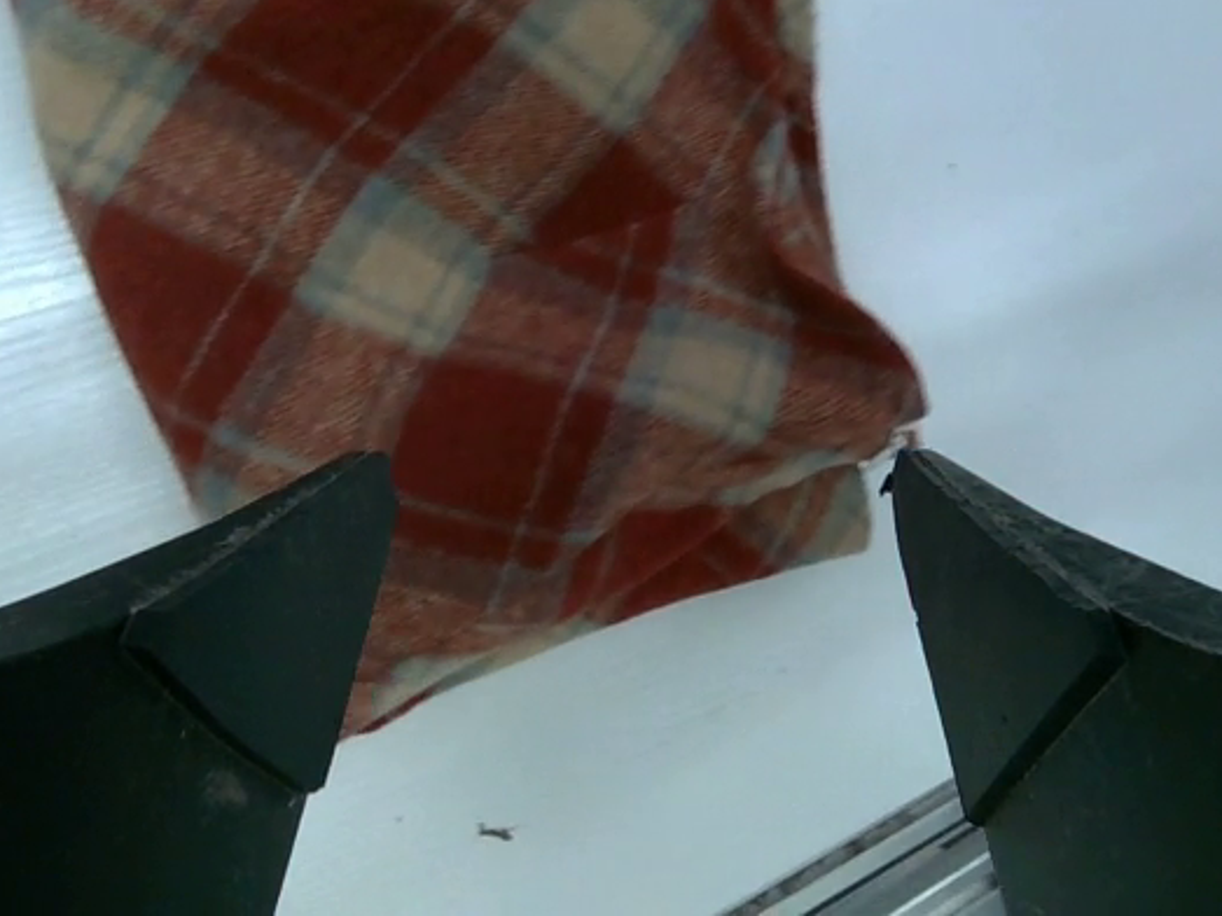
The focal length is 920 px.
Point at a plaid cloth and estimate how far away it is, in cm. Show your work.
Pixel: (424, 110)
Endpoints: (102, 304), (814, 118)
Apparent span = √((814 − 102)² + (304 − 118)²) = 736 px
True span ≈ 20.7 cm
Depth = focal length × true span / apparent span = 920 × 20.7 / 736 = 25.9 cm
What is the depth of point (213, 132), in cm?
23.4
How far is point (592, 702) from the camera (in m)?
0.32
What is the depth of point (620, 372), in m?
0.26
